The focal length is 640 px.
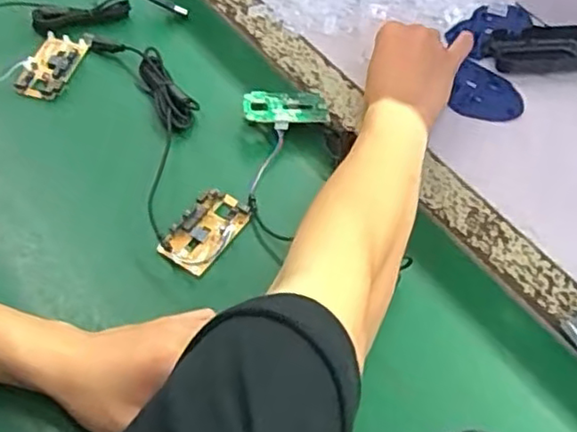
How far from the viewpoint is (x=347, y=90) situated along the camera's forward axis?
2.101ft

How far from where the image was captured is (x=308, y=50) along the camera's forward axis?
67.5 cm

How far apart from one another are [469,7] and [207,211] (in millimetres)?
391

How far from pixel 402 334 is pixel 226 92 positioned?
29.2cm

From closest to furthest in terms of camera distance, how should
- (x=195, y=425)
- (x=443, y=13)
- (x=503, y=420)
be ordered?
(x=195, y=425) < (x=503, y=420) < (x=443, y=13)

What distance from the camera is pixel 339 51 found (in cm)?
67.6

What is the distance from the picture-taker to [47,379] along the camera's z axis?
41.2 cm

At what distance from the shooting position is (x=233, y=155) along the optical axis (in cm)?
59.4

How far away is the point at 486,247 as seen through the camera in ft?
1.778

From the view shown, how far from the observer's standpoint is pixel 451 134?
624mm

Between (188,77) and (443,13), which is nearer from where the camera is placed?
(188,77)

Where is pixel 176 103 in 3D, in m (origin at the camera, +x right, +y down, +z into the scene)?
(-0.105, -0.105, 0.603)

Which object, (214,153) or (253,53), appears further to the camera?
(253,53)

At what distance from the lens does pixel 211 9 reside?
2.334 ft

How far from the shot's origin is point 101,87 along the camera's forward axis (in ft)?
2.134

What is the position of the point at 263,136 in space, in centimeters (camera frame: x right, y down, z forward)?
(-2.4, -7.5, 61.0)

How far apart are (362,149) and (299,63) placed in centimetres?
21.9

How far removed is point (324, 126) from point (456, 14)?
237mm

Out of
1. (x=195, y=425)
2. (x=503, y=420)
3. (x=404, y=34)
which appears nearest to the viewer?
(x=195, y=425)

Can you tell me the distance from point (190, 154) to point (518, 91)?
0.346 meters

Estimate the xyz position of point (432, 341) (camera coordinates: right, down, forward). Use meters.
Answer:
(0.113, 0.099, 0.502)

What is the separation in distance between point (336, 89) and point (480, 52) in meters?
0.174

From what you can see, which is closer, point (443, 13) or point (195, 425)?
point (195, 425)
